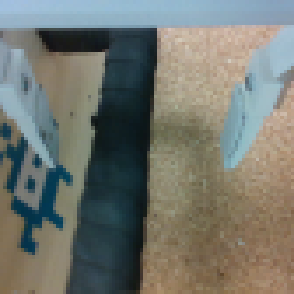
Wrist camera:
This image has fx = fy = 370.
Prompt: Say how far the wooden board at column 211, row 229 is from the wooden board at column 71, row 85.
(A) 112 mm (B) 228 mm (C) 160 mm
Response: (C)

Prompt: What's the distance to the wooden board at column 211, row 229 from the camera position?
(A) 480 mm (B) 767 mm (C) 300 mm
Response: (C)

